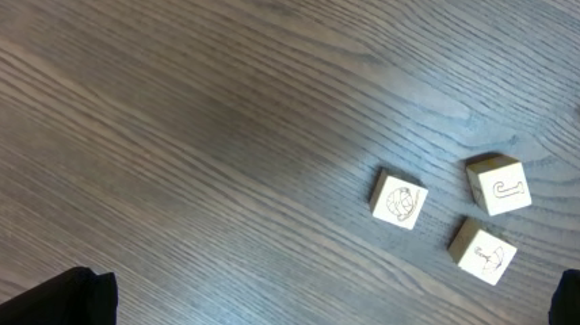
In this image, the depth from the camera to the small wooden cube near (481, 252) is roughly 30 cm.
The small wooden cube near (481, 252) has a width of 4 cm.
